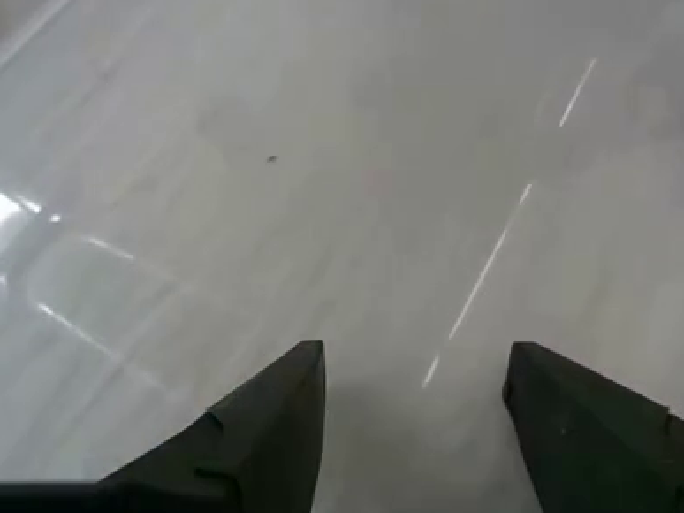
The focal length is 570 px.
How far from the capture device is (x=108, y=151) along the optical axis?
150 mm

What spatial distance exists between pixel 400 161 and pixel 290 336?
0.049 m

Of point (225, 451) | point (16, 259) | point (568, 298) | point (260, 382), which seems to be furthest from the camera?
point (16, 259)

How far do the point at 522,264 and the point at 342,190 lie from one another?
0.044 meters

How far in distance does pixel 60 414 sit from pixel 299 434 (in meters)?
0.065

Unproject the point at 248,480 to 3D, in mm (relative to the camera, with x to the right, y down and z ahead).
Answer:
(-10, 23, 60)

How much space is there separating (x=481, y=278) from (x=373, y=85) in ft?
0.196

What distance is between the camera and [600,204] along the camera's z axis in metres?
0.123

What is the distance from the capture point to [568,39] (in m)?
0.145

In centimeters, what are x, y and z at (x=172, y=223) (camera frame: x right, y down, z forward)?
(-4.0, -0.8, 13.7)

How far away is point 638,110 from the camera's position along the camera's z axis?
132mm

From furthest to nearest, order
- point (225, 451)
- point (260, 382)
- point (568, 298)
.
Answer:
point (568, 298)
point (260, 382)
point (225, 451)

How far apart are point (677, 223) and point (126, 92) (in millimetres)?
141

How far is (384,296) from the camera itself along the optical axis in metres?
0.120

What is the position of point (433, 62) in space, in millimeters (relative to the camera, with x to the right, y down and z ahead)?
(24, -50, 148)

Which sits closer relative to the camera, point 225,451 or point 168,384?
point 225,451

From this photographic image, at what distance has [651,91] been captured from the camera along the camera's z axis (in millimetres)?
134

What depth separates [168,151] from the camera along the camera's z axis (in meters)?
0.147

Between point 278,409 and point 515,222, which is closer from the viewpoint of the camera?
point 278,409

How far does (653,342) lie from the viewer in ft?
0.353

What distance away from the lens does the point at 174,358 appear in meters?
0.121

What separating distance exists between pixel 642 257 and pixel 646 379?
2.6 cm

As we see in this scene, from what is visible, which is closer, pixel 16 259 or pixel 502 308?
pixel 502 308
